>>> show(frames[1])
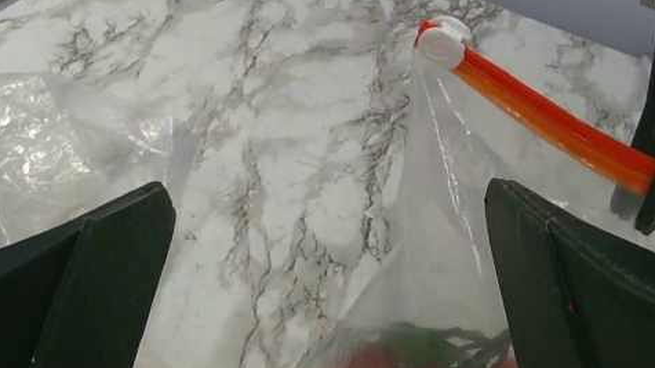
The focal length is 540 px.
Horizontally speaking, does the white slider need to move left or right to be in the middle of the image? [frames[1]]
Left
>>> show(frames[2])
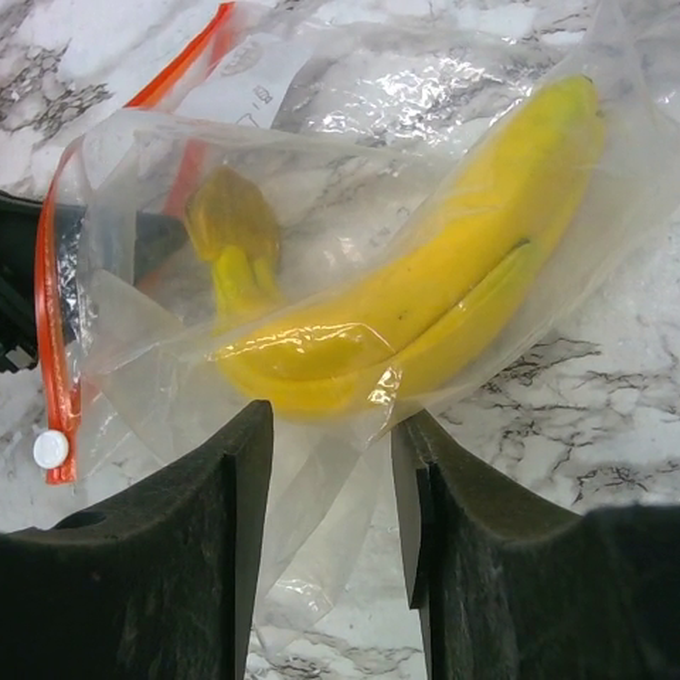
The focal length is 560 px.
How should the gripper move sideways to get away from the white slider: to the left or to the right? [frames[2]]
Right
